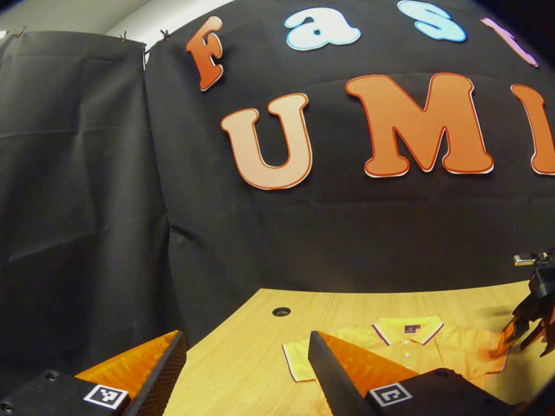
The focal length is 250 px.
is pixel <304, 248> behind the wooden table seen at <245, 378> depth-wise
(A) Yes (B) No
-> (A)
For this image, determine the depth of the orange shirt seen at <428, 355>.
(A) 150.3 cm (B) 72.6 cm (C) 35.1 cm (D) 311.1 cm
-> (C)
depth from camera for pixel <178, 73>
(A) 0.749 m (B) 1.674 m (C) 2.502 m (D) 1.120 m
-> (A)
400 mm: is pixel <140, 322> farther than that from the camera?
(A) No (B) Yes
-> (B)
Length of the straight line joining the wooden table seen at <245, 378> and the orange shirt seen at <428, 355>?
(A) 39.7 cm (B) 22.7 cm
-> (A)
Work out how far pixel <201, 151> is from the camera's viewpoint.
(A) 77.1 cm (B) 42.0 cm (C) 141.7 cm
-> (A)
